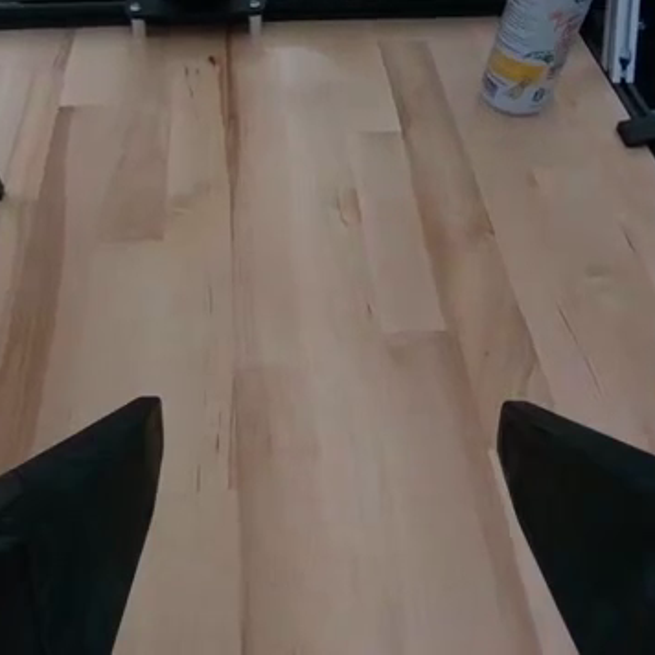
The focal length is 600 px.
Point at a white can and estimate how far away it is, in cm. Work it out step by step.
Position in the image: (512, 74)
Edge pixels: (499, 31), (565, 60)
Size in the image = sqrt((565 - 499)^2 + (60 - 31)^2) = 72 px
Real size ≈ 5.4 cm
Depth = focal length * real size / size in the image = 600 * 5.4 / 72 = 45.0 cm
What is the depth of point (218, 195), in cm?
43.1
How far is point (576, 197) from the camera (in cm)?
43.8
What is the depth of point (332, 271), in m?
0.395
